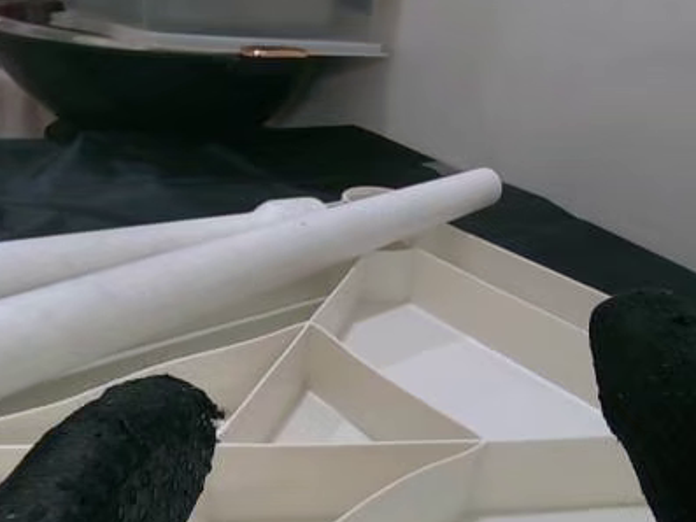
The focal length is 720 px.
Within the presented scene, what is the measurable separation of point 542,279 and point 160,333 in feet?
0.724

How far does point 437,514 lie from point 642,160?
1.365 feet

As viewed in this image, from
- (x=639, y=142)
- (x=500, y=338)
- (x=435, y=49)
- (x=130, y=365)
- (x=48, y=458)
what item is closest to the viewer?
(x=48, y=458)

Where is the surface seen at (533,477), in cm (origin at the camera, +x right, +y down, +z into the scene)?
(6.8, 8.0, 24.9)

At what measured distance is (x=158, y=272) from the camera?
306 millimetres

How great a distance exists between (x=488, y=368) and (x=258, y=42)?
1.430ft

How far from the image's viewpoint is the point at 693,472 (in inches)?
2.92

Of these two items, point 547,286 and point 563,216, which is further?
point 563,216

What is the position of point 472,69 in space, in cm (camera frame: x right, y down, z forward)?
(11.9, -18.0, 68.6)

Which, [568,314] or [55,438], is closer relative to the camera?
[55,438]

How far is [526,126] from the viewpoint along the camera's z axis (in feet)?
2.112

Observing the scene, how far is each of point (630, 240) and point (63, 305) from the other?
45.2 cm

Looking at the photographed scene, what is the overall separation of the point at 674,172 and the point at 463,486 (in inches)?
15.39

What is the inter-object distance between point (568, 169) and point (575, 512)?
0.417 metres

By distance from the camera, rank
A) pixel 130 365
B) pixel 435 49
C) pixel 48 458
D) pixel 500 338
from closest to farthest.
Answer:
pixel 48 458 < pixel 130 365 < pixel 500 338 < pixel 435 49

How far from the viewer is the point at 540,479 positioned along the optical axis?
249mm

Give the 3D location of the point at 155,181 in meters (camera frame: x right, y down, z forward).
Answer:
(-0.148, -0.059, 0.554)

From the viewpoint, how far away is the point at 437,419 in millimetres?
265

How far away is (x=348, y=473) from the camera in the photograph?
0.234m

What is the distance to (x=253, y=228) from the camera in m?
0.369

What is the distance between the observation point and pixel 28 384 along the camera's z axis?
0.256 metres

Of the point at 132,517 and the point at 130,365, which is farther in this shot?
the point at 130,365

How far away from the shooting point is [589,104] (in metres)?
0.589
